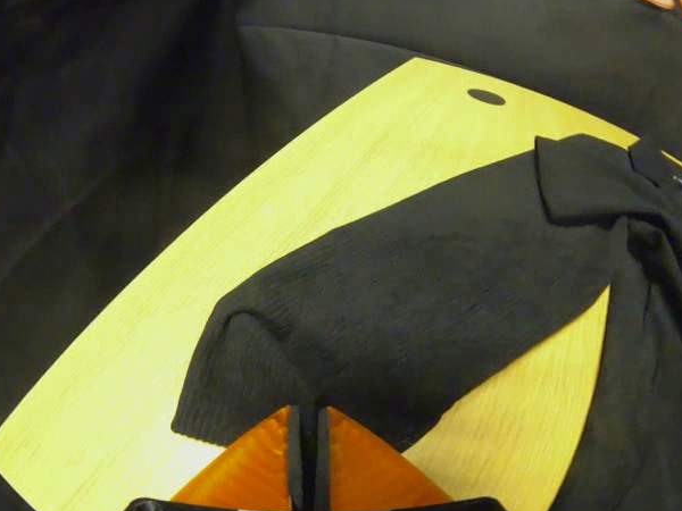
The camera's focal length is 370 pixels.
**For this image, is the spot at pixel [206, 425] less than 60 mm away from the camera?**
No.

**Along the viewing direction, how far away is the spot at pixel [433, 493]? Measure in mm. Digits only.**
74

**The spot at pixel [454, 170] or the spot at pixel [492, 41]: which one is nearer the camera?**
spot at pixel [454, 170]

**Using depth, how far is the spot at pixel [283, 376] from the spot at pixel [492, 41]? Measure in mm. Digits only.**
705

